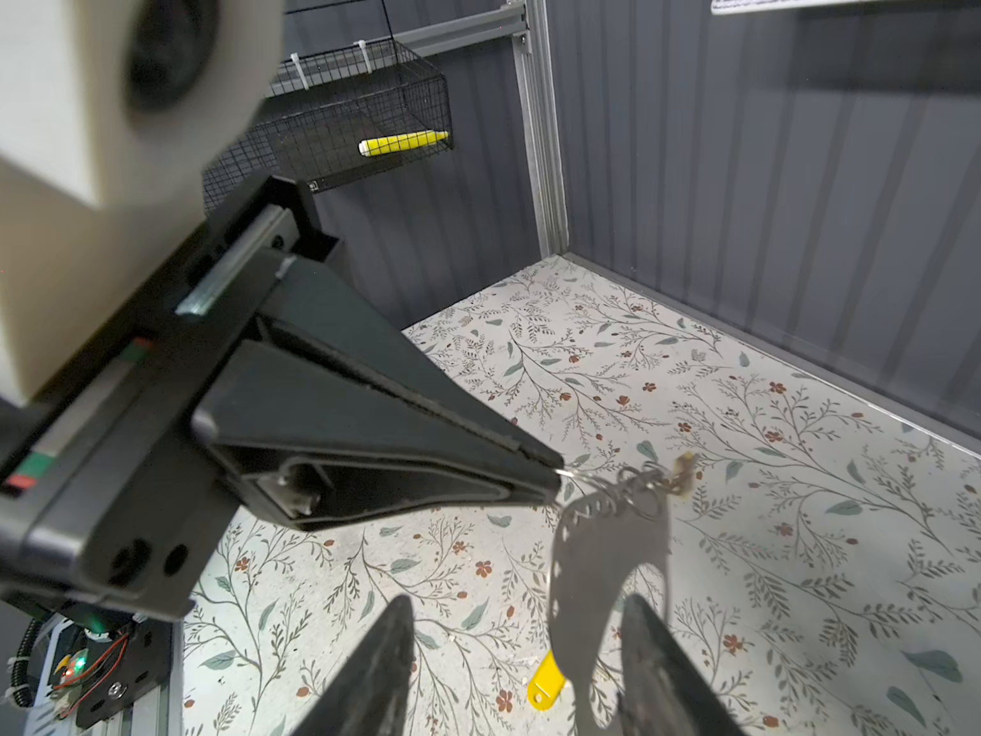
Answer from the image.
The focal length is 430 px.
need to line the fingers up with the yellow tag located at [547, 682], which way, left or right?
right
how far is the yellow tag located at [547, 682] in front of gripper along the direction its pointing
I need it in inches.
5.4
